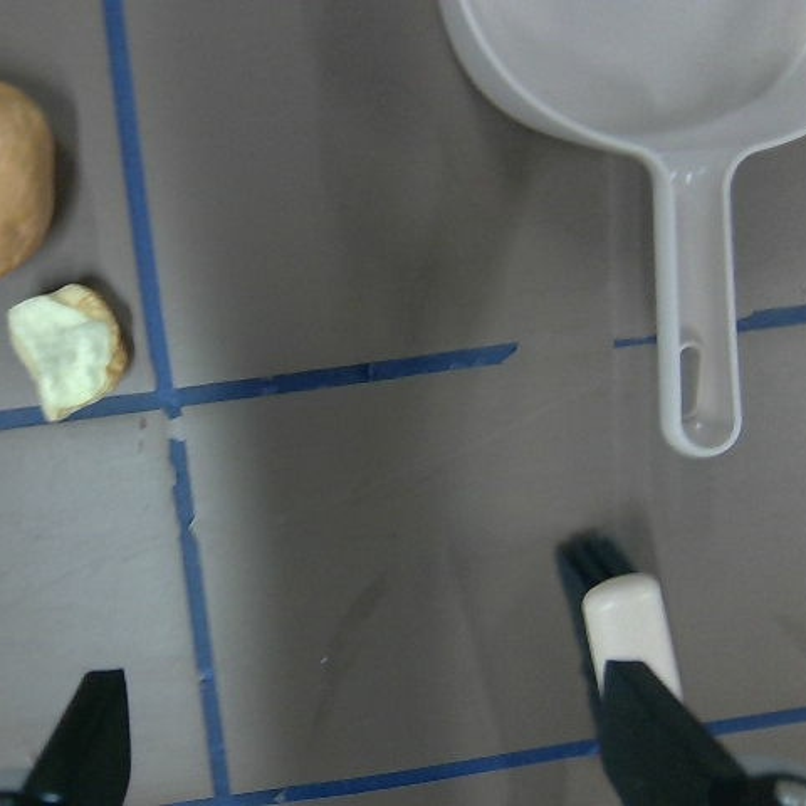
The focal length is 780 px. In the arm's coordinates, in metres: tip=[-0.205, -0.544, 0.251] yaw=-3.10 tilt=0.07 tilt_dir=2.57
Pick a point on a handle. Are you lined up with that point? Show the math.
Handle: at (690, 185)
Where the gripper would land: (297, 440)
Error right in the picture: about 0.173 m
Error up in the picture: about 0.122 m
Picture right, in the arm's axes = (cos(yaw), sin(yaw)) = (cos(-3.10), sin(-3.10)) = (-0.999, -0.042)
Picture up, in the arm's axes = (-sin(yaw), cos(yaw)) = (0.042, -0.999)
Move = error right * picture right + error up * picture up = 0.173 * (-0.999, -0.042) + 0.122 * (0.042, -0.999) = (-0.168, -0.129) m
Goal = tip + move = (-0.205, -0.544) + (-0.168, -0.129) = (-0.373, -0.673) m
Length of the move = sqrt((-0.168)^2 + (-0.129)^2) = 0.212 m
Lined up (within 0.02 m)? 0.212 >= 0.02, so no
